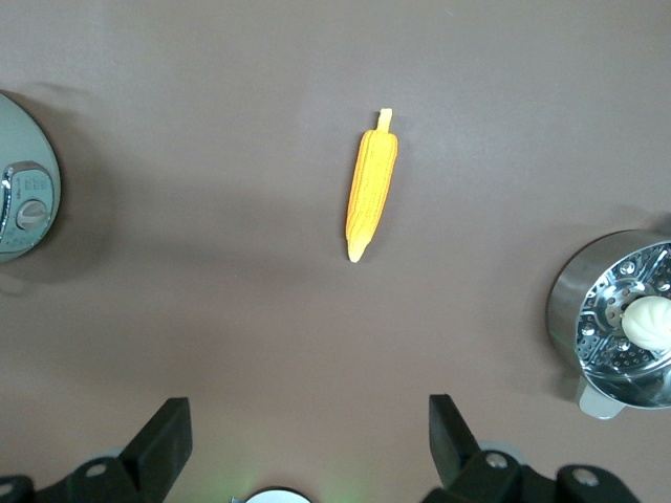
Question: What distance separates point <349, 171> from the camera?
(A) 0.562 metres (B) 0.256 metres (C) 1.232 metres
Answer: A

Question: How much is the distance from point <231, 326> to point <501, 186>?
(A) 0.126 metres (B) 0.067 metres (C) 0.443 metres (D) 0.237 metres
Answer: C

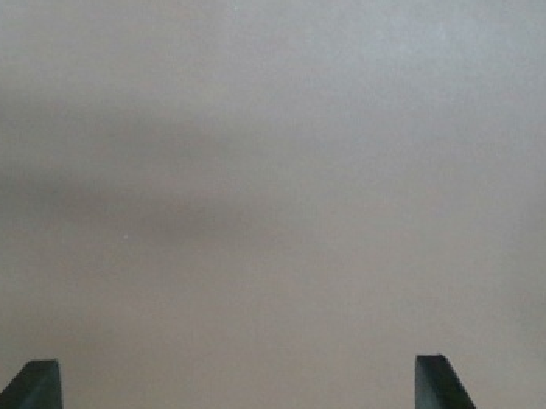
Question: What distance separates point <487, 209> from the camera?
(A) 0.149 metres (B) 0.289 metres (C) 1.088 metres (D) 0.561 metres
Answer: D

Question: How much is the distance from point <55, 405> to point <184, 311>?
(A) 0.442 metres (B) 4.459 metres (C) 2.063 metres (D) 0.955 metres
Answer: A

